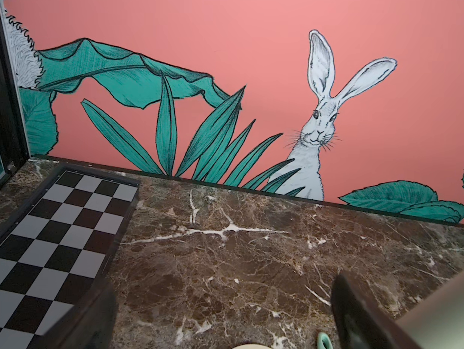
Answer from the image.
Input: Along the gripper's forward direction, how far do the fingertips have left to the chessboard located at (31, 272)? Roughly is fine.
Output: ~12cm
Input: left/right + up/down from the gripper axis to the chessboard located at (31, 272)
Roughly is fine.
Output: 20cm left, 14cm down
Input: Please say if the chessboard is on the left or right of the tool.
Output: Left
